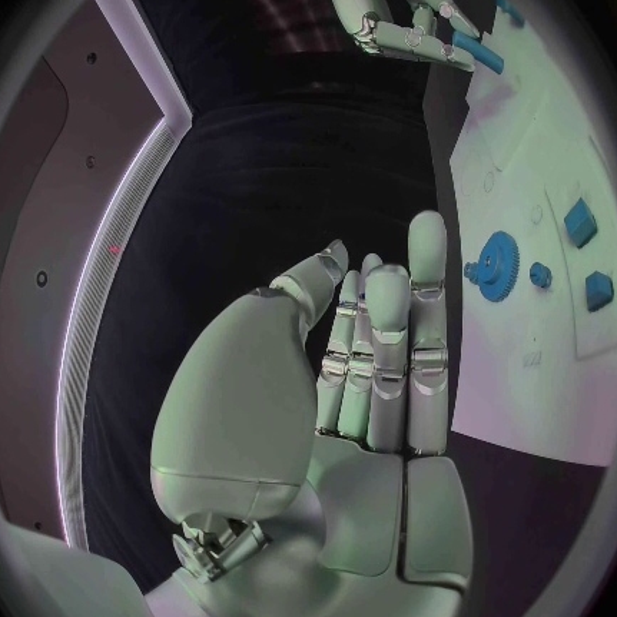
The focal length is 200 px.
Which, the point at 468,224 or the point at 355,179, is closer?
the point at 468,224

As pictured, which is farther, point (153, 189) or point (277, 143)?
point (153, 189)

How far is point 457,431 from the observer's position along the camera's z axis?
19.1cm

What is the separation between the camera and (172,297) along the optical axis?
0.819m

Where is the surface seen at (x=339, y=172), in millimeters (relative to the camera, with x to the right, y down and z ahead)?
(137, -466, 765)

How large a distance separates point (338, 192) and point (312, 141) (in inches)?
12.41

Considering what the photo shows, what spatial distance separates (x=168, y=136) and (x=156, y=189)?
1.398 ft

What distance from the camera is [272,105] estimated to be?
98.9 cm

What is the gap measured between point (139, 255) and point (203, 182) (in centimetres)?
58.0

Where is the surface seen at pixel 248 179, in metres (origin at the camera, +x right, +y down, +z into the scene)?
(-0.291, -0.513, 0.869)

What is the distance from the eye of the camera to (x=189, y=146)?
3.698ft

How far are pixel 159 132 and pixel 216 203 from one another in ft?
3.422

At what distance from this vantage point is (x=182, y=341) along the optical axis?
2.472ft

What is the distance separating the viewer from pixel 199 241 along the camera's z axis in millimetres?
852

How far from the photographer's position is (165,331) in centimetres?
78.8

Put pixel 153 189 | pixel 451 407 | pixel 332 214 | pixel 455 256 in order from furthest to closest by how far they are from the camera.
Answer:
pixel 153 189, pixel 332 214, pixel 455 256, pixel 451 407

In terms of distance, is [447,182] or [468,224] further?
[447,182]

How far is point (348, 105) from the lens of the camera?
0.860 meters

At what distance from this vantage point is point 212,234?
84.1 cm

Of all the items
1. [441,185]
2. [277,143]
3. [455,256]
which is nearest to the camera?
[455,256]

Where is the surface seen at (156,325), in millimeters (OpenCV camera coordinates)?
(-763, 60, 808)

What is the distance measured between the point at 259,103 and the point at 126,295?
52.44 inches

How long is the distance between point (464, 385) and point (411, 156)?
0.851 metres
